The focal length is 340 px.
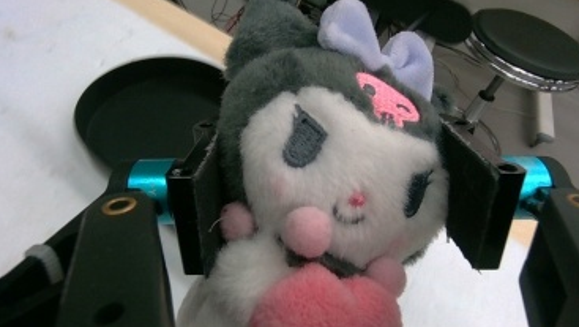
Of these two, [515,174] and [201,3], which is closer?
[515,174]

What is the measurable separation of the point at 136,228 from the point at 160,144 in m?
0.282

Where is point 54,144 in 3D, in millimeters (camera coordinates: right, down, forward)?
(-212, -17, 316)

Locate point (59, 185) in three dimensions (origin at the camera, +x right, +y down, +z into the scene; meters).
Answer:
(-0.193, 0.018, 0.293)

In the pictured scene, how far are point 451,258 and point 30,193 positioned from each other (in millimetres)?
362

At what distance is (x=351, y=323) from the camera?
0.220 ft

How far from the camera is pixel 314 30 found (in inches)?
4.21

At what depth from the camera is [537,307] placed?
0.228 feet

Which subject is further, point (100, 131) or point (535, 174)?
point (100, 131)

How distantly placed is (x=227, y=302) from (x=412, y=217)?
49 millimetres

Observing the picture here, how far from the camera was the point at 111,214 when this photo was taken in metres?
0.069

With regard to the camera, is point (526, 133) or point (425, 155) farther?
point (526, 133)

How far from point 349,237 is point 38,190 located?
0.303 meters

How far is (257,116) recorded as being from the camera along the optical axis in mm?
87

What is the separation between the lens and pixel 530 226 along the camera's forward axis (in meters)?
0.344

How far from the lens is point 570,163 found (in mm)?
1349

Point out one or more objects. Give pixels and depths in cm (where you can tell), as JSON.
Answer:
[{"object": "light purple bow", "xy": [374, 40]}, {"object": "pink heart", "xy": [324, 308], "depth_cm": 6.7}, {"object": "plush toy", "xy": [332, 172], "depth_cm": 8.0}]

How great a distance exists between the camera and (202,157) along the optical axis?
0.084m
